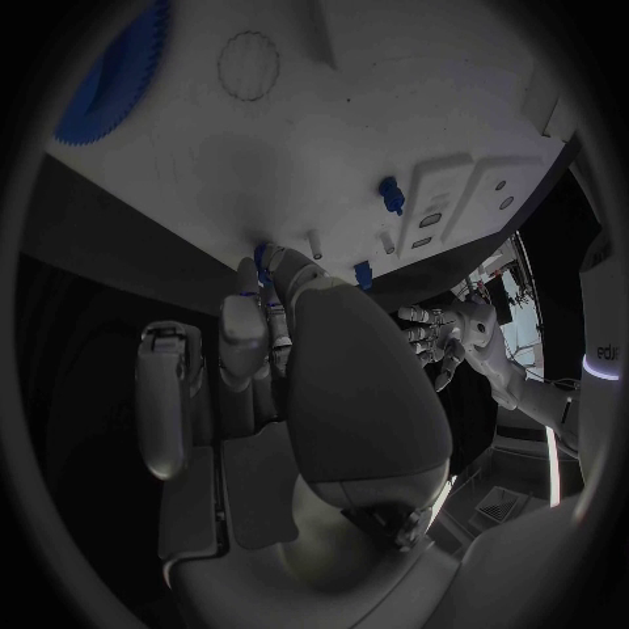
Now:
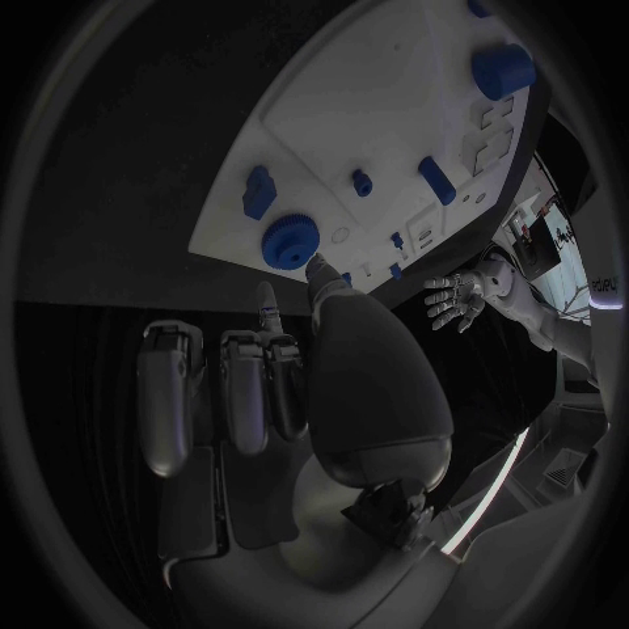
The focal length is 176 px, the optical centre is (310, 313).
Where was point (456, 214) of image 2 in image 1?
[475, 210]
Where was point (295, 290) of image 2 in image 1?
[156, 247]
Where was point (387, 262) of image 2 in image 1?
[353, 252]
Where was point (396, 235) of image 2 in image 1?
[392, 182]
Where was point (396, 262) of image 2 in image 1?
[366, 260]
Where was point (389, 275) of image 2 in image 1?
[348, 283]
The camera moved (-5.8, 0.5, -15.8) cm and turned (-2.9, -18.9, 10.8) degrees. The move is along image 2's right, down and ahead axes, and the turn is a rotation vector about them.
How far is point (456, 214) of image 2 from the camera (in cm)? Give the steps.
In image 1: (475, 210)
Lens distortion: too large to triangulate
Depth ~ 21.9 cm
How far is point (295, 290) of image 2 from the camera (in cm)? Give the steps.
In image 1: (156, 247)
Lens distortion: too large to triangulate
Depth ~ 28.5 cm
